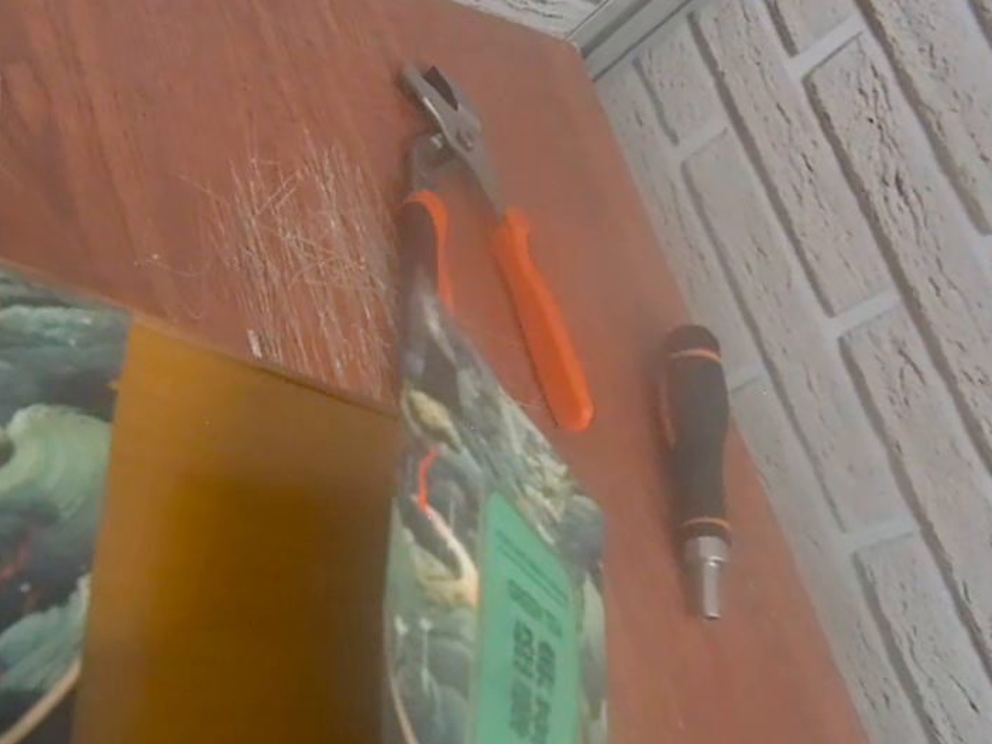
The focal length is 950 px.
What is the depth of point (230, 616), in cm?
12.8
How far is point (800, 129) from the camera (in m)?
0.598
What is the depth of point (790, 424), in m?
0.616
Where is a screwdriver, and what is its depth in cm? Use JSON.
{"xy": [693, 376], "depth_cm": 50.2}
